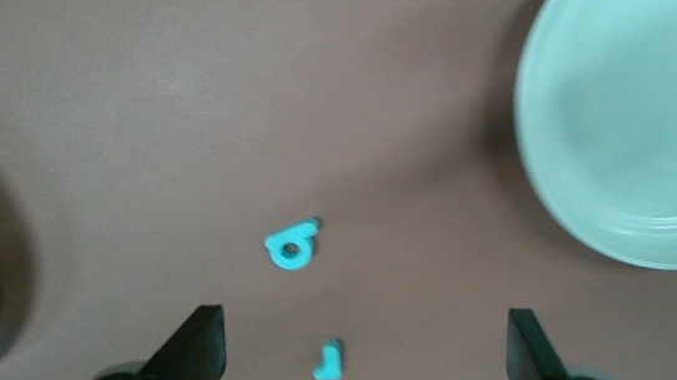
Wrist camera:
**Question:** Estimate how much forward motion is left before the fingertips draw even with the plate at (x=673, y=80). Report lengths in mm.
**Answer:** 114mm.

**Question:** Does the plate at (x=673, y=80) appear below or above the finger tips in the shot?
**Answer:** Above.

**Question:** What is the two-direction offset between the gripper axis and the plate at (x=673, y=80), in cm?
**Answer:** Right 16.5cm / up 8.3cm.

